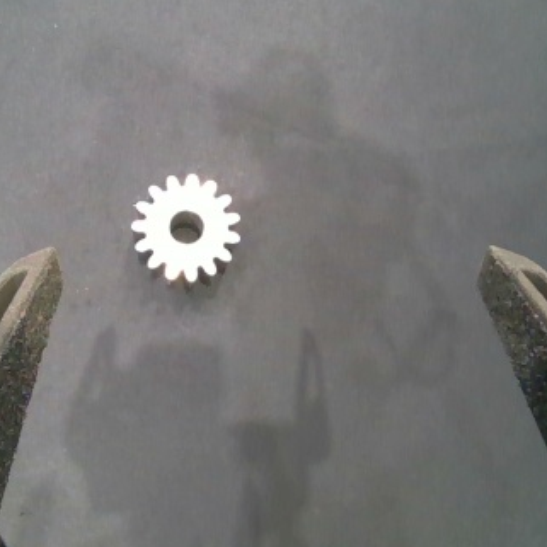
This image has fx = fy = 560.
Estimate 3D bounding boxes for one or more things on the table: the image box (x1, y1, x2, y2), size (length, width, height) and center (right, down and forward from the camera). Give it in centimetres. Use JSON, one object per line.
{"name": "small white gear", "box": [131, 174, 240, 283], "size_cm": [4.7, 4.6, 3.1], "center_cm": [-4.2, -1.9, 26.7]}

